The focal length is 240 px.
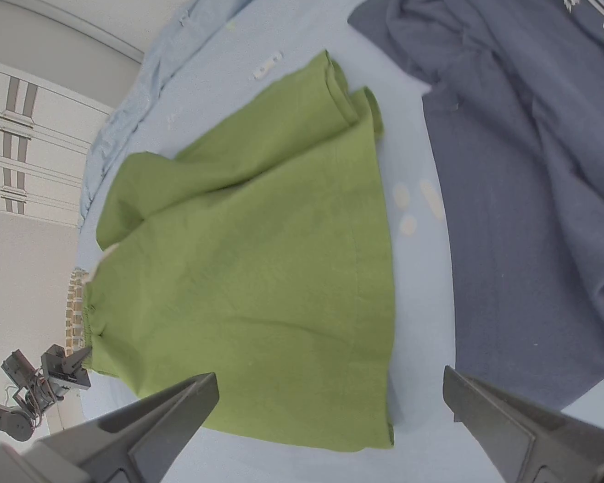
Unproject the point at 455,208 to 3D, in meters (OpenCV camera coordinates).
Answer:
(0.081, -0.019, 0.111)

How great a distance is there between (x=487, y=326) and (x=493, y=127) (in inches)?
4.19

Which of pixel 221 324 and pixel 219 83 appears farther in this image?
pixel 219 83

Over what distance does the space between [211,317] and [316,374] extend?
4.04 inches

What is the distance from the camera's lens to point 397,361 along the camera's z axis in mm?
114

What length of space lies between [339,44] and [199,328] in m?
0.295

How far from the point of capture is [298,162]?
137 millimetres

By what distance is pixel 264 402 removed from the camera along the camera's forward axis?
0.464 feet

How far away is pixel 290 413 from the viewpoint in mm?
131

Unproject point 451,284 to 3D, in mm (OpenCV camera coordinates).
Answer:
(77, 21, 107)

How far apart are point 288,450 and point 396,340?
4.74 inches

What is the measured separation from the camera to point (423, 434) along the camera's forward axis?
94 mm

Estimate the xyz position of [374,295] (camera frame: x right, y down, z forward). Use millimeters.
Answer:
(40, 30, 125)

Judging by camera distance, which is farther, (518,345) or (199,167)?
(199,167)

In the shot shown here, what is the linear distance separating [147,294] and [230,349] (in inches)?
4.99

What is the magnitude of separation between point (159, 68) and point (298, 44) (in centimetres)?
50.0

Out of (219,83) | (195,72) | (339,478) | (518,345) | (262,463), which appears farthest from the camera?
(195,72)

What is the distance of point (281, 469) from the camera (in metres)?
0.137

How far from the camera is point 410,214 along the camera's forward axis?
12.7cm

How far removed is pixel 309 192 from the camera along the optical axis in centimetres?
13.8

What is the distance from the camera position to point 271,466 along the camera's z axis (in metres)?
0.142

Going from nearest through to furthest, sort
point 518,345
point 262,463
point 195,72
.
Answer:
point 518,345, point 262,463, point 195,72
